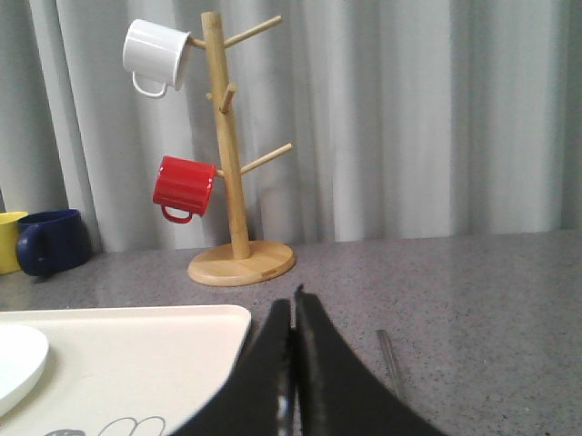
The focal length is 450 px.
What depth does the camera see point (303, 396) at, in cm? Its depth is about 9.2 centimeters.
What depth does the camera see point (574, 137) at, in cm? Its depth is about 64.5 centimeters.
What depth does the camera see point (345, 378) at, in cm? Its depth is about 7.6 centimeters.
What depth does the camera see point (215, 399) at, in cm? Its depth is about 7.1 centimeters.
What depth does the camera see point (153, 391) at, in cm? Its depth is about 37.1 centimeters.
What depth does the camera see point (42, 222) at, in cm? Its depth is about 64.4 centimeters.
